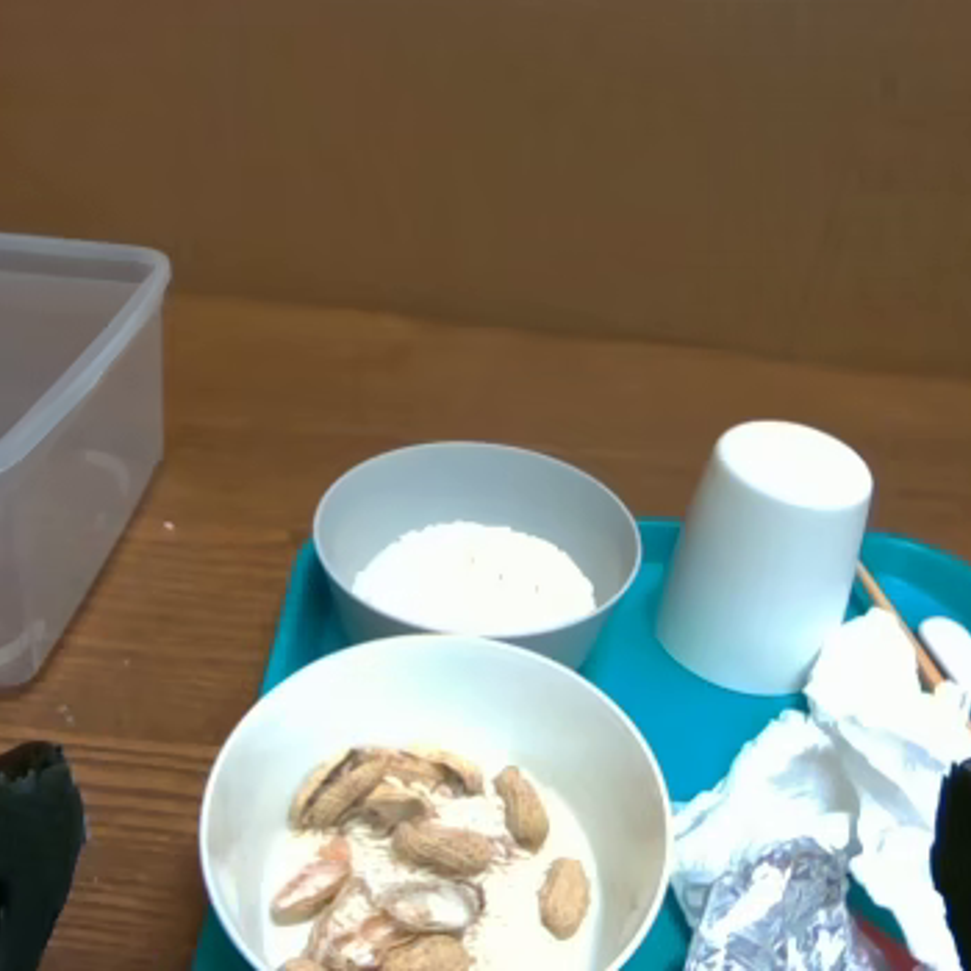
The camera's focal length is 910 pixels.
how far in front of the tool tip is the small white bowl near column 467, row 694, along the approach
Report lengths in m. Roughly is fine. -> 0.15 m
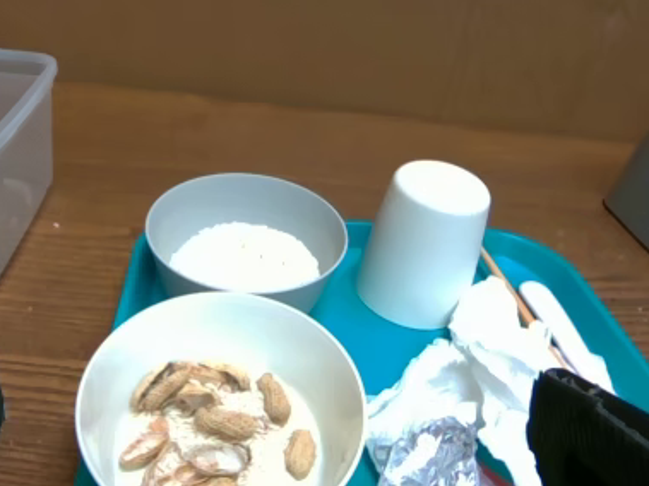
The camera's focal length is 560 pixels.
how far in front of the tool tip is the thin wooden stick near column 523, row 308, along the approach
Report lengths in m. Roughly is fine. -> 0.20 m
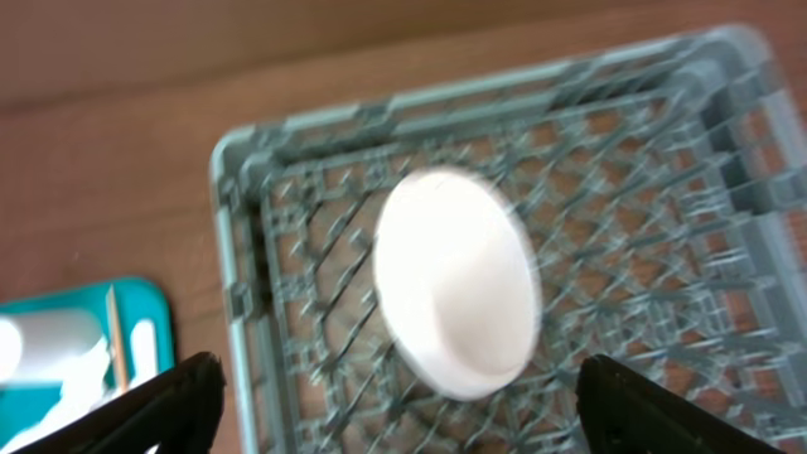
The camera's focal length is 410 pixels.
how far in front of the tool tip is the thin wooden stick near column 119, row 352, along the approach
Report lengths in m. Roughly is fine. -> 0.25 m
